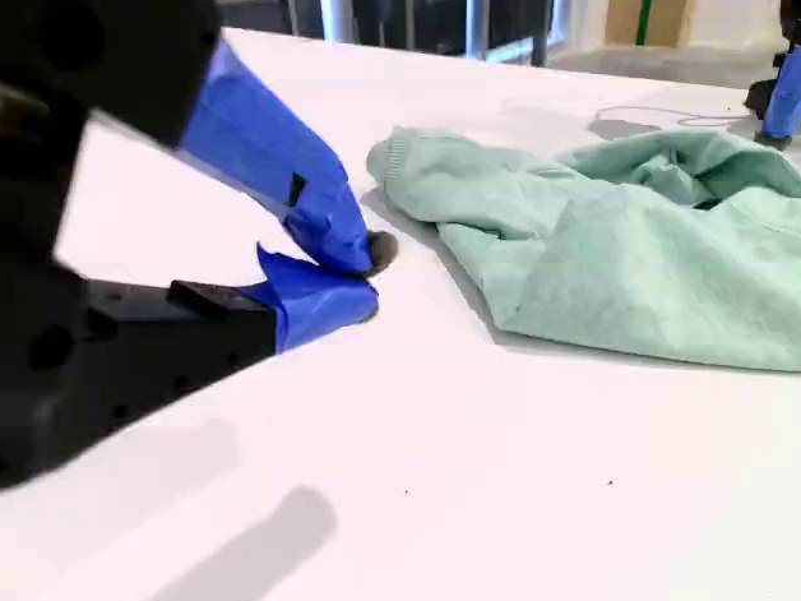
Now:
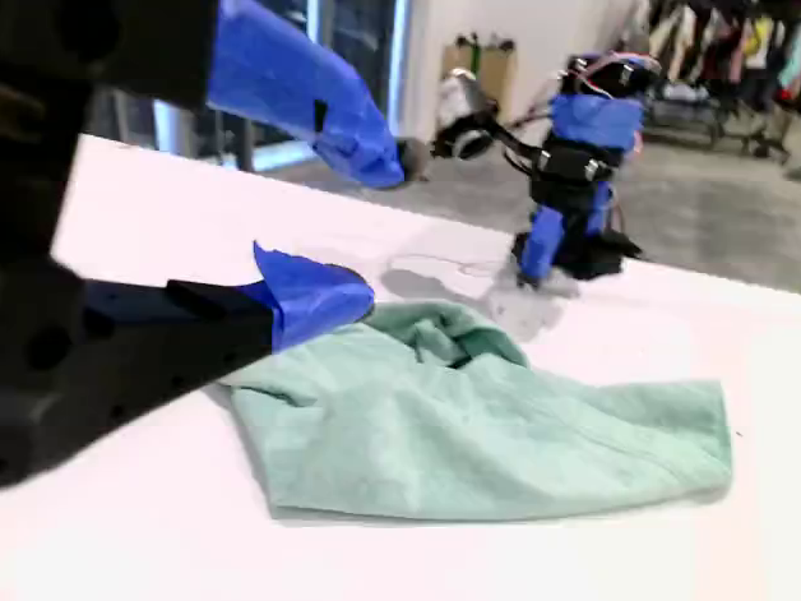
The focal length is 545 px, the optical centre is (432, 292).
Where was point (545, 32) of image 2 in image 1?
out of view
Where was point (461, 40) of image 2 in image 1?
out of view
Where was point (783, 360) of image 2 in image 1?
out of view
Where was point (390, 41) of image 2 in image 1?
out of view
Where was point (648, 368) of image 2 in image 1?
out of view
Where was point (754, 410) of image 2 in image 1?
out of view
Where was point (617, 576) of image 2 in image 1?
out of view
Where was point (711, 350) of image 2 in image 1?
out of view
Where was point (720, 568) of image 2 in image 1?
out of view
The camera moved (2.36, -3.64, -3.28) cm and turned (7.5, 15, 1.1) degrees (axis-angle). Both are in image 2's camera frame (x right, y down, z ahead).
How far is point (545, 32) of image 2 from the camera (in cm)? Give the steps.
In image 1: out of view, so can't triangulate
Depth by eye ≈ 299.7 cm
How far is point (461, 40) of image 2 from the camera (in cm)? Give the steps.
In image 1: out of view, so can't triangulate
Depth by eye ≈ 301.4 cm
